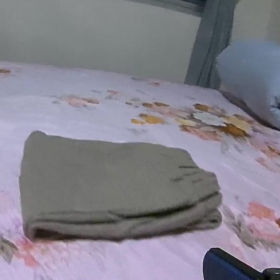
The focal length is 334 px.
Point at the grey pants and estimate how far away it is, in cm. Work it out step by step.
Position in the image: (118, 192)
Endpoints: (19, 185), (219, 186)
Size in pixels = sqrt((219 - 19)^2 + (186 - 185)^2) = 200 px
Actual size ≈ 29.0 cm
Depth = focal length * actual size / size in pixels = 334 * 29.0 / 200 = 48.4 cm
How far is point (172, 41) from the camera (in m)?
1.893
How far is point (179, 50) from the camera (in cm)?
192.2
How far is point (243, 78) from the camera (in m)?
1.222
